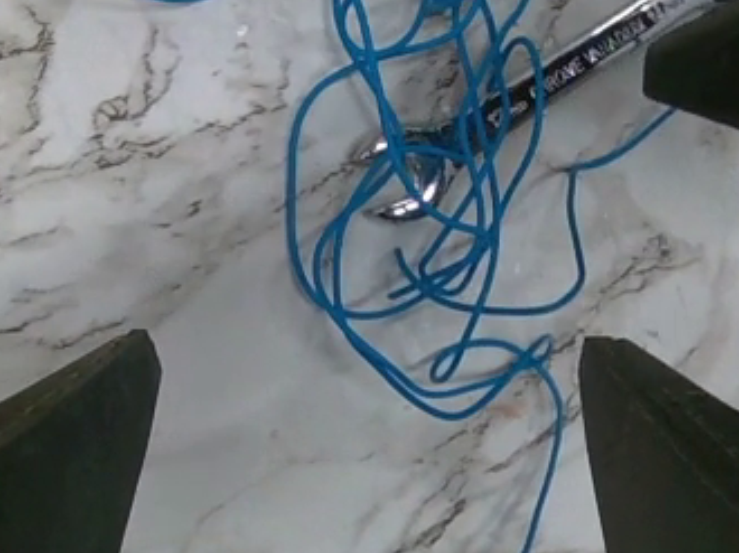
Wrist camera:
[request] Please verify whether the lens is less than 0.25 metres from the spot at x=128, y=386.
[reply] yes
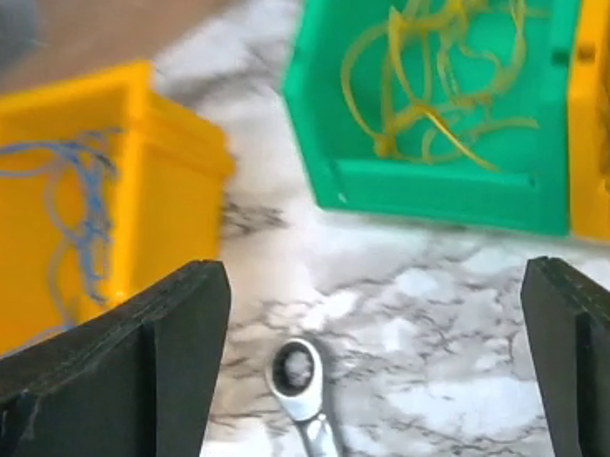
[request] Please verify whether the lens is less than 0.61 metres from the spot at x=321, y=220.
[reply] yes
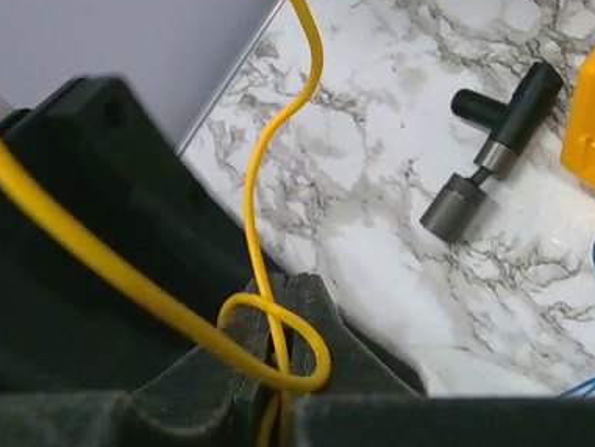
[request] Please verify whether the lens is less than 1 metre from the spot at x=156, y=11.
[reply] yes
